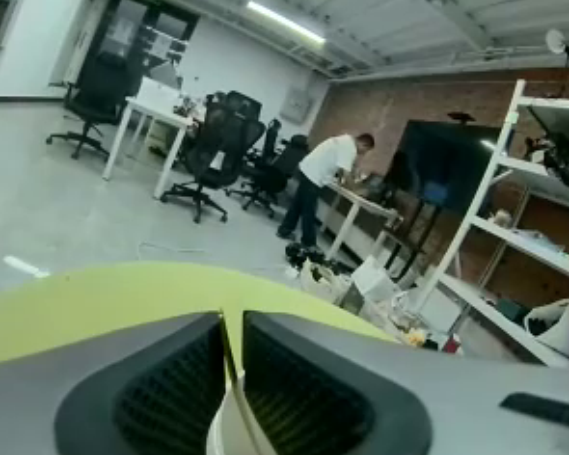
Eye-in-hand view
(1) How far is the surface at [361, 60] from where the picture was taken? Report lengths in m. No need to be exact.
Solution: 4.8 m
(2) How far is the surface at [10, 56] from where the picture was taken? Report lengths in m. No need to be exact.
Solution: 2.5 m
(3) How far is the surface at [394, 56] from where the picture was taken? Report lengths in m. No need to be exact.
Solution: 4.5 m
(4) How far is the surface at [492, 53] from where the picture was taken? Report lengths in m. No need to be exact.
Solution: 2.8 m
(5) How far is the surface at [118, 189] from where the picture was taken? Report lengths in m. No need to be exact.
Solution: 2.4 m
